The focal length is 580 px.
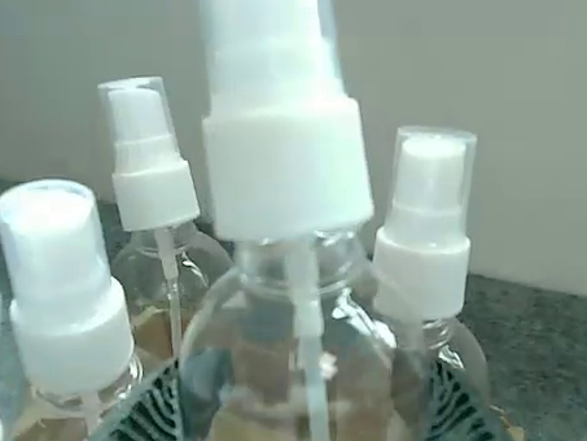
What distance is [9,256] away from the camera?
0.116 metres

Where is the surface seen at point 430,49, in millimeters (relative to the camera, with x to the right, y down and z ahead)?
(66, -82, 283)

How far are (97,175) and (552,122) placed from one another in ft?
0.955

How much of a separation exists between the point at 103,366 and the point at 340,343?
5.9 centimetres

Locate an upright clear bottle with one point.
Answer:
(292, 361)

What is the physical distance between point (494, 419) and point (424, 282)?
0.043 metres

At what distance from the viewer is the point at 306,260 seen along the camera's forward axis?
9.2 centimetres

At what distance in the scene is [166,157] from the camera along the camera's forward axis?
0.556 ft

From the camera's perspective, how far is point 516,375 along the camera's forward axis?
0.261m

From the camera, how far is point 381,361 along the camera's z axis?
0.097 m

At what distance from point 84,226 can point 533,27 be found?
0.735ft

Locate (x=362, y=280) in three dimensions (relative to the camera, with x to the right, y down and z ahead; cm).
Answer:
(1.2, 1.0, 9.8)

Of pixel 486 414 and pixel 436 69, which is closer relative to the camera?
pixel 486 414

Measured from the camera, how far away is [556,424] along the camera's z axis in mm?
237

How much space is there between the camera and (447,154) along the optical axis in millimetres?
127

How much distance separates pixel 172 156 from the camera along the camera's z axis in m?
0.171

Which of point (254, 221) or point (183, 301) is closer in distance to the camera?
point (254, 221)
